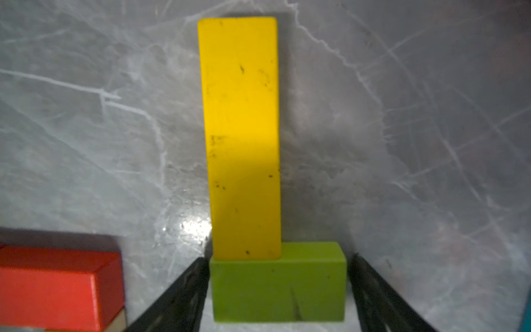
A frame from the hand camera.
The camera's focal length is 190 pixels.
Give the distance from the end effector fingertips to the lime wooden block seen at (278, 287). 0.013 m
